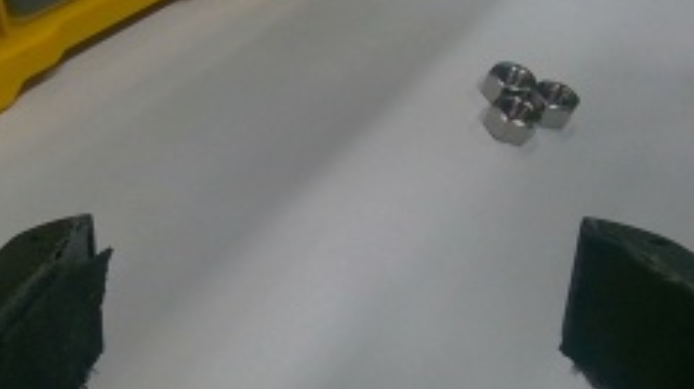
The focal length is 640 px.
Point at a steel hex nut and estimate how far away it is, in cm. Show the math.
Pixel: (513, 112)
Opposite edges: (487, 108), (530, 127)
Apparent size = √((530 - 487)² + (127 - 108)²) = 47 px
Actual size ≈ 2.0 cm
Depth = focal length × actual size / apparent size = 640 × 2.0 / 47 = 27.2 cm
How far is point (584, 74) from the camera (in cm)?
32.9
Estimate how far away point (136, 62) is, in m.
0.298
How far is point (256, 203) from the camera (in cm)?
24.7
